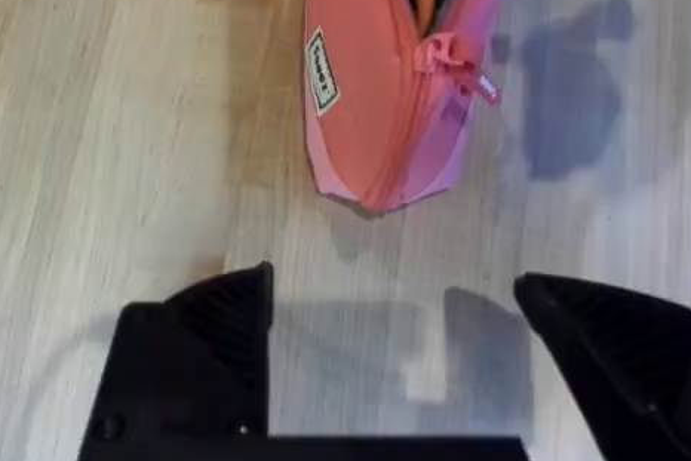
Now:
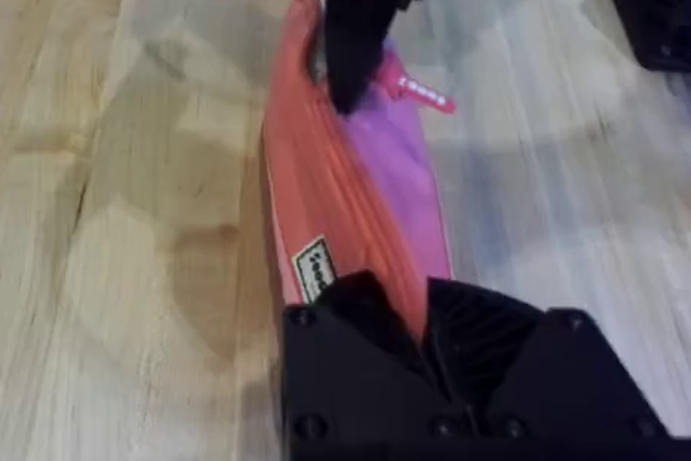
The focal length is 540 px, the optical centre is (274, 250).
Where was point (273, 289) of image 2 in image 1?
[300, 52]
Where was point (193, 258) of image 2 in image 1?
[231, 11]
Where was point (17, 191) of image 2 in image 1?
out of view
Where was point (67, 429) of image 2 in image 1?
[109, 144]
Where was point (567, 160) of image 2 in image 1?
out of view
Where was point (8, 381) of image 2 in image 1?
[62, 99]
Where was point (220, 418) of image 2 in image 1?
[237, 154]
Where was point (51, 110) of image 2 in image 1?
out of view
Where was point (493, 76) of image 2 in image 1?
out of view
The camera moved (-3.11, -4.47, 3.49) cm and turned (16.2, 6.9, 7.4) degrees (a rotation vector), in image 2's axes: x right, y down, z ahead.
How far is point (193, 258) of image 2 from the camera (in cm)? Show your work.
In image 1: (231, 11)
Lens distortion: small
Without the rotation = (231, 11) rotated by (-16.2, -6.9, -7.4) degrees = (151, 185)
Shift in y = 185 - 258 = -73 px
Pixels from centre = 185 - 250 = -65 px
Depth = (focal length * move down - pixels from centre * move ahead) / shift = (540 * (-4.47) - (-65) * 3.49) / (-73) = (-2413.8 - (-226.85)) / (-73) = -2186.95 / (-73) = 30.0 cm
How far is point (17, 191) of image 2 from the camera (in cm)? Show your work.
In image 1: out of view, so can't triangulate
Depth: about 31.0 cm
